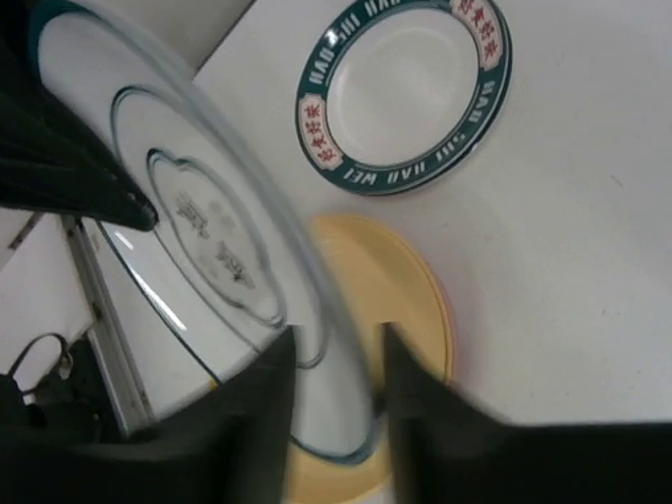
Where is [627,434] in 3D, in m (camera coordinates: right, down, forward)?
(0.019, 0.012, 0.032)

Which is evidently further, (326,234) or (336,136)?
(336,136)

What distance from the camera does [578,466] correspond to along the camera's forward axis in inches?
1.21

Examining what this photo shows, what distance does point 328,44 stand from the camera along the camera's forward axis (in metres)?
0.451

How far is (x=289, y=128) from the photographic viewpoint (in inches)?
18.95

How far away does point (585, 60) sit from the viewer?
34.5 cm

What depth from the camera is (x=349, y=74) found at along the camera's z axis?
455mm

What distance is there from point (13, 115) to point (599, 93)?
32.5cm

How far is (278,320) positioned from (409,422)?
0.112 m

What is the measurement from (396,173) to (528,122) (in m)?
0.100

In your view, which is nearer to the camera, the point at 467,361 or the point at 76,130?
the point at 76,130

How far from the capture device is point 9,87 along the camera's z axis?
7.24 inches

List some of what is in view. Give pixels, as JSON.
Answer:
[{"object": "plate", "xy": [197, 210]}]

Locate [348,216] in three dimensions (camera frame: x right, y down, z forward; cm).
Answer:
(0.9, -2.5, 37.6)

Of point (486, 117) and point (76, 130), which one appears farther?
point (486, 117)

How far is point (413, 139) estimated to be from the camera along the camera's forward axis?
0.404m

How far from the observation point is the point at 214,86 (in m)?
0.554

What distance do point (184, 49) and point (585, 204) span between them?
0.514 meters
